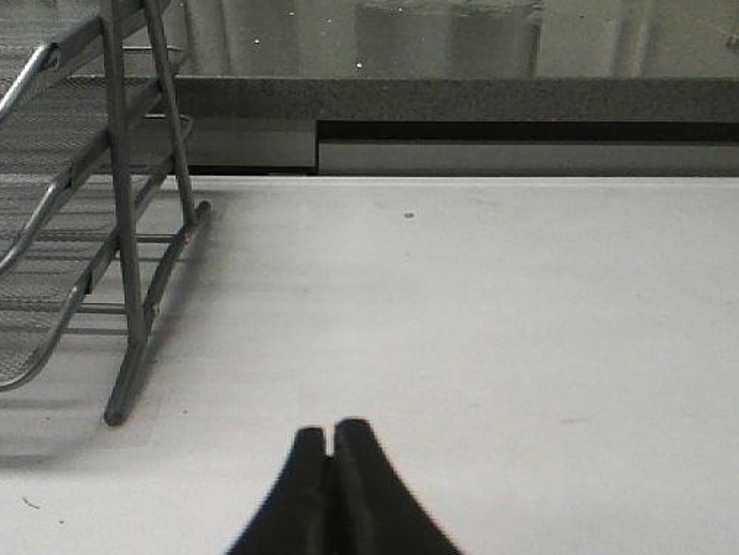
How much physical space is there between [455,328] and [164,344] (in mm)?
185

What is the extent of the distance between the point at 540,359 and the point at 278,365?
0.158 metres

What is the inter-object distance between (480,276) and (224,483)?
0.260m

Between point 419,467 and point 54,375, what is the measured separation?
21.8 cm

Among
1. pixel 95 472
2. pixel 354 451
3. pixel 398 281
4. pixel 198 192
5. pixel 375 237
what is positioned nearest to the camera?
pixel 354 451

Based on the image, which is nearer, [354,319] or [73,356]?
[73,356]

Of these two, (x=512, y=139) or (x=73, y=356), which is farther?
(x=512, y=139)

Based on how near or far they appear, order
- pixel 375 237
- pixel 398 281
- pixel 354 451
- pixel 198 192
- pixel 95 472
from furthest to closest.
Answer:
pixel 198 192 > pixel 375 237 > pixel 398 281 > pixel 95 472 > pixel 354 451

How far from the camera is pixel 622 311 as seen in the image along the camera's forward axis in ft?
1.622

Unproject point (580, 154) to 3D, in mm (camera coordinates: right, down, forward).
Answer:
(196, -115, 690)

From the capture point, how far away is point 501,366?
0.435 m

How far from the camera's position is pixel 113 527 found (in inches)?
12.54

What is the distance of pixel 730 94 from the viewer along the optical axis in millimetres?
659

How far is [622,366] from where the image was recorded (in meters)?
0.439

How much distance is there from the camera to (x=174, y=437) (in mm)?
371

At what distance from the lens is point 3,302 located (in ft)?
1.479

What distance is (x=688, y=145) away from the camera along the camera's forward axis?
27.15 inches

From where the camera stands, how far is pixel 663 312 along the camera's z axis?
0.494 meters

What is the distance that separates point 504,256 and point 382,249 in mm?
93

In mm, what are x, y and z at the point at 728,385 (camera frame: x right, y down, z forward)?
(204, 62, 427)

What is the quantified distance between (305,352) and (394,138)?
31.7cm

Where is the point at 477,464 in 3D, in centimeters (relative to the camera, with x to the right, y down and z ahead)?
(5.4, 9.3, 36.2)

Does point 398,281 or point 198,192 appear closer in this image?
point 398,281
